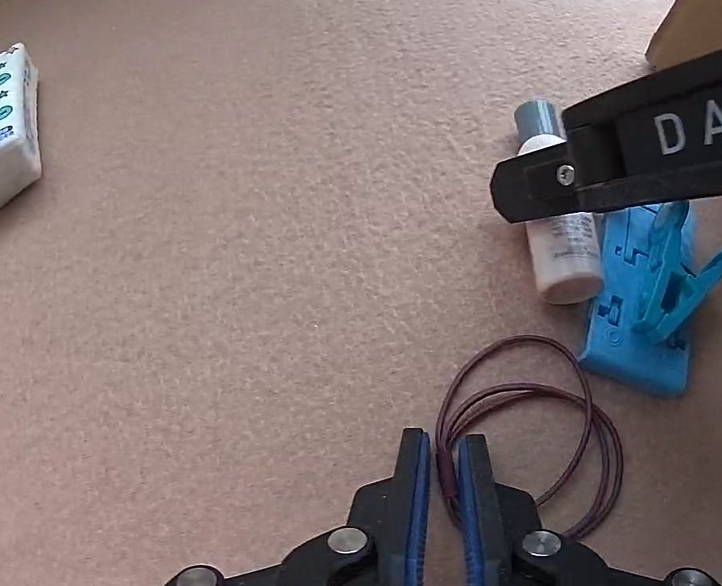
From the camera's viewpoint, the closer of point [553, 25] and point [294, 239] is point [294, 239].
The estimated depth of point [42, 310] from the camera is 14.6 cm.
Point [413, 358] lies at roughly 14.1 cm from the camera.
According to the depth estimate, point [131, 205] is 16.1 cm from the camera.
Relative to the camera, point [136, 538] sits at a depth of 11.9 cm.
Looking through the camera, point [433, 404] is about 13.5 cm away.
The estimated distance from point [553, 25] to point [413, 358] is 18.4 cm.
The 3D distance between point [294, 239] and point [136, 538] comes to 10.5 cm.
